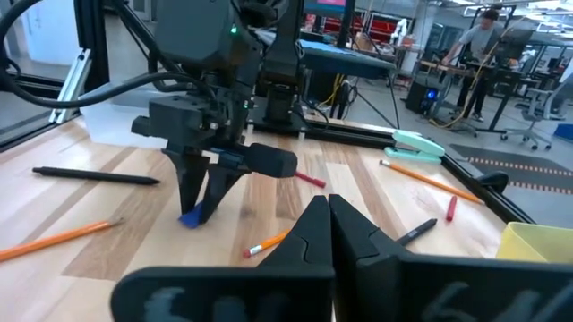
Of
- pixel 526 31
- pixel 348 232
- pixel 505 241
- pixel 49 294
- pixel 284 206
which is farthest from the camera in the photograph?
pixel 526 31

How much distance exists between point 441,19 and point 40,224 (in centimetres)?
464.5

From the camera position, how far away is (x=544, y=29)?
11.994 feet

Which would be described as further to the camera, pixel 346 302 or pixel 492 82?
pixel 492 82

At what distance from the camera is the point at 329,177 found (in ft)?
1.581

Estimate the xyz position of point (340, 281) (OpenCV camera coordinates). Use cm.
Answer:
(1.4, 3.3, 8.0)

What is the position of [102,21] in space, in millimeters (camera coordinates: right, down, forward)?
(-344, -257, 523)

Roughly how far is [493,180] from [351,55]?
624mm

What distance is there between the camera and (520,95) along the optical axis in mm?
3916

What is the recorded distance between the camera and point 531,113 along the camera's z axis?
12.377ft

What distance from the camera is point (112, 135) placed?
43.9 cm

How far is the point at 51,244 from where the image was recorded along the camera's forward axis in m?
0.264

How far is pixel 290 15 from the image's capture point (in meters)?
0.506

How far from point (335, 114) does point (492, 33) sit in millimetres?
3143

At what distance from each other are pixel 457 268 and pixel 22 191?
16.91 inches

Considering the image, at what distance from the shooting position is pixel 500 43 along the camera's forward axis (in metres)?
3.380

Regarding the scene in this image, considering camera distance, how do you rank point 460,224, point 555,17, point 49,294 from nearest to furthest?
point 49,294
point 460,224
point 555,17

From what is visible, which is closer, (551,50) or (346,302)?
(346,302)

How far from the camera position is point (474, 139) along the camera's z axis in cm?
390.8

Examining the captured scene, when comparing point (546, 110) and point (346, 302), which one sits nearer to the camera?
point (346, 302)

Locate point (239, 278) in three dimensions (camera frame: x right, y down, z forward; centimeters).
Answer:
(-0.6, 1.4, 3.4)

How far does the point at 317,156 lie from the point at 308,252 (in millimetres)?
488

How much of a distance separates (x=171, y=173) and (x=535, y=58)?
4.946 metres
